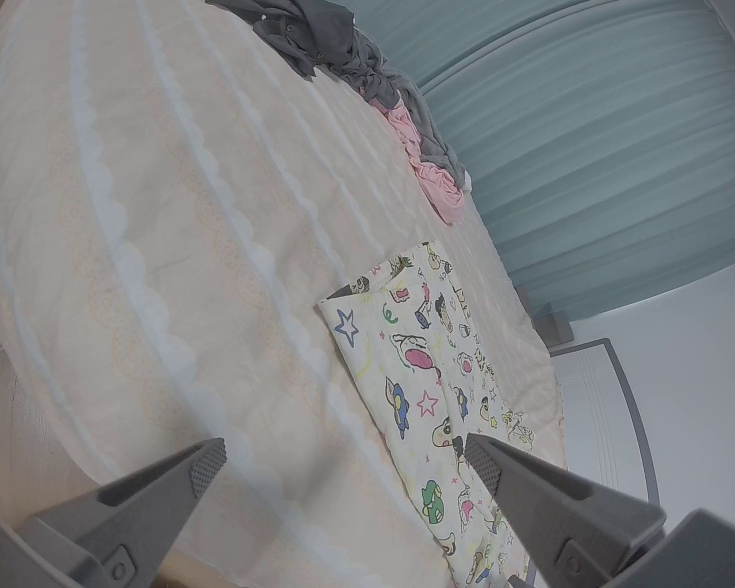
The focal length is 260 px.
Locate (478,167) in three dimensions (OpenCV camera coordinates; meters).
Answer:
(0.644, -0.735, 1.358)

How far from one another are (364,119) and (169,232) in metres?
0.453

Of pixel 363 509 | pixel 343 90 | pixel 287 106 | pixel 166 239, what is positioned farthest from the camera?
pixel 343 90

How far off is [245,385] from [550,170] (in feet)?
5.577

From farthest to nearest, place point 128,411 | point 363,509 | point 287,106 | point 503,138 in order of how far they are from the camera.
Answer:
point 503,138 > point 287,106 > point 363,509 > point 128,411

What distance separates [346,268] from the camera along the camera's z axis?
23.6 centimetres

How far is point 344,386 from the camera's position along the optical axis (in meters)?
0.184

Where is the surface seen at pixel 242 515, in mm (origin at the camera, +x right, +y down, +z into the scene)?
(-65, 118, 98)

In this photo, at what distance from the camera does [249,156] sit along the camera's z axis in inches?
7.41

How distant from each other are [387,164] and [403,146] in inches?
7.69

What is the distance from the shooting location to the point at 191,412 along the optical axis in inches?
3.97

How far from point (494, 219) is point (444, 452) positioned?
1.527 m

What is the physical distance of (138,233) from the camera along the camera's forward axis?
0.347ft

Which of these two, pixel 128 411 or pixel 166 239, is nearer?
pixel 128 411

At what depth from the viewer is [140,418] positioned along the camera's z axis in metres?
0.083

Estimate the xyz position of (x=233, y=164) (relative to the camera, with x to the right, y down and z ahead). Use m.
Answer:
(-0.101, -0.103, 0.172)

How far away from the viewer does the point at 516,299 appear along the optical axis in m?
1.196

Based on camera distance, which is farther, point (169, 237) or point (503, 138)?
point (503, 138)

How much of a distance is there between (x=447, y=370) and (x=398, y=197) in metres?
0.275

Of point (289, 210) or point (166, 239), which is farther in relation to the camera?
point (289, 210)

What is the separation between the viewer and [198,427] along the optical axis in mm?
101

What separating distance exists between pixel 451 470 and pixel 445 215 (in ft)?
1.631

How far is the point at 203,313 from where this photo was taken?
0.123 meters
